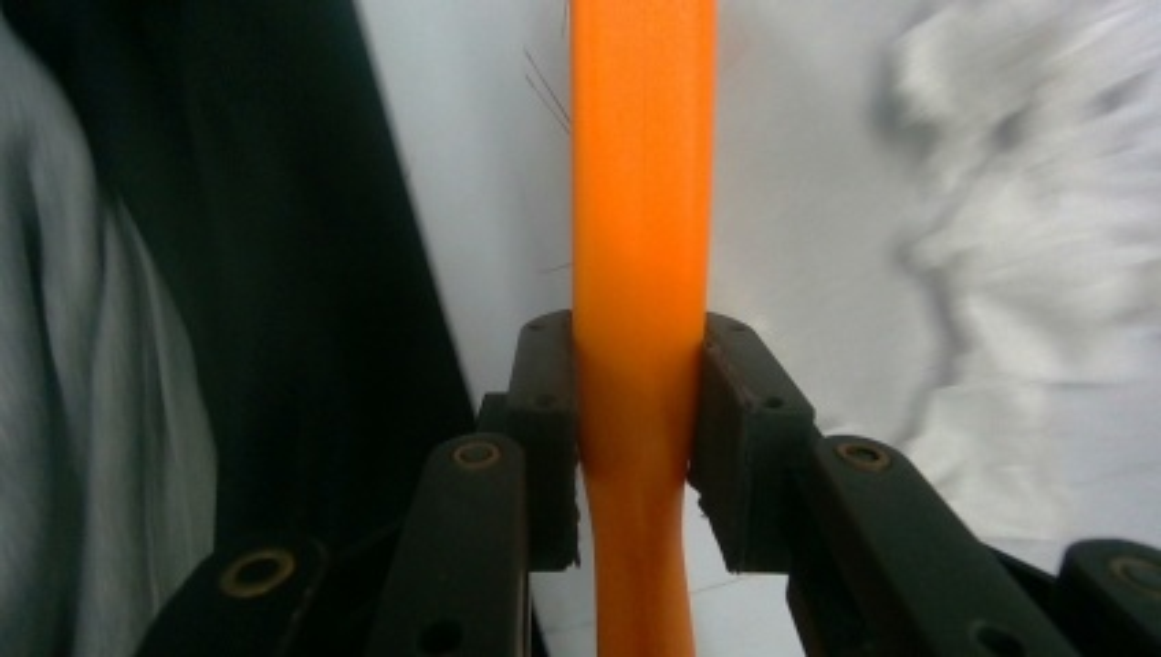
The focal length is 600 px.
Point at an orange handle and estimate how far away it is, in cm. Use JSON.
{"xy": [642, 39], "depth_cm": 8.3}
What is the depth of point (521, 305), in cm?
18.9
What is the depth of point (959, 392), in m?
0.169
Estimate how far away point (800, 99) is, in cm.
18.2
